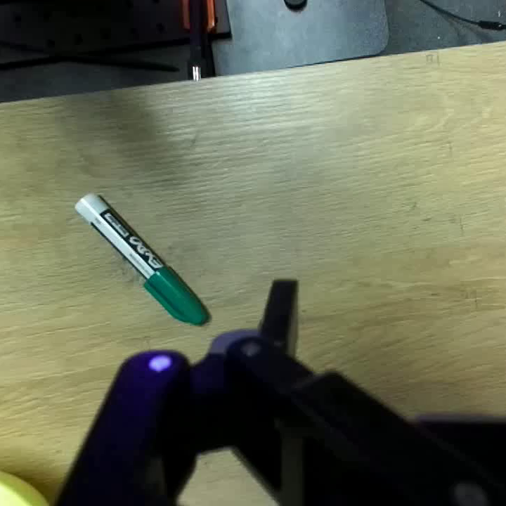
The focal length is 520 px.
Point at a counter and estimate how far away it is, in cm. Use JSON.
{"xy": [403, 176], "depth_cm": 41.2}
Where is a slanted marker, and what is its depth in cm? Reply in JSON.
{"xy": [143, 260], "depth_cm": 38.4}
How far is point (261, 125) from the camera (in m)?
0.401
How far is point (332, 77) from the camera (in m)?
0.403
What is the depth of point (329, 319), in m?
0.417
